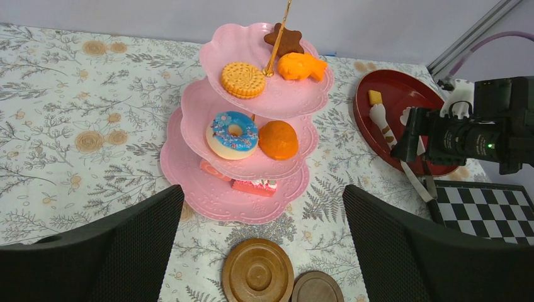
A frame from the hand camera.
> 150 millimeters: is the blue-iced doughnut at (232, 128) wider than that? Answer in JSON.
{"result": false}
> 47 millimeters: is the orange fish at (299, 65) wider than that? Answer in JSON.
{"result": false}
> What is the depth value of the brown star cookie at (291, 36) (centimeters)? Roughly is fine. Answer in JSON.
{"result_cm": 33}
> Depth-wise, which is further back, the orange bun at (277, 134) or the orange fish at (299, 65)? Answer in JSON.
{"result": "orange bun"}
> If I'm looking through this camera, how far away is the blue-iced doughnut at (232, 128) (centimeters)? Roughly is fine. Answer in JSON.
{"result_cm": 36}
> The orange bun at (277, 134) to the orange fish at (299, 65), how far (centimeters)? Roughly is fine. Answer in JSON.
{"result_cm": 10}
